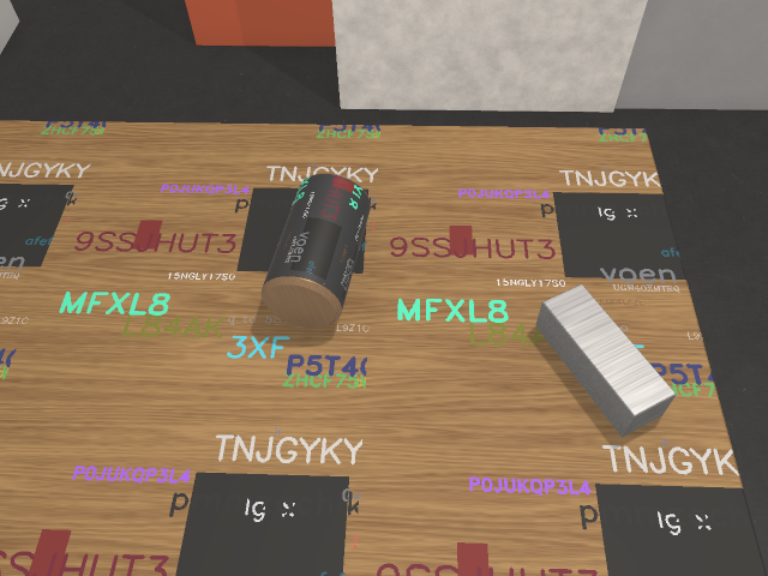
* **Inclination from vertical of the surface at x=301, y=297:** 0 degrees
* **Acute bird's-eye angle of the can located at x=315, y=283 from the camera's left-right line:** 79 degrees
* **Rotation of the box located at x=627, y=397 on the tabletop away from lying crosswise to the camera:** 63 degrees
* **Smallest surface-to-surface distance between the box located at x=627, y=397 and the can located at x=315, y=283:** 15.5 cm
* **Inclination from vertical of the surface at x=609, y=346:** 90 degrees
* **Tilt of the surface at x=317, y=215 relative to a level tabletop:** 1 degree
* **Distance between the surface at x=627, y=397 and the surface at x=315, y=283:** 24.3 cm
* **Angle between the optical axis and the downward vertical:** 36 degrees
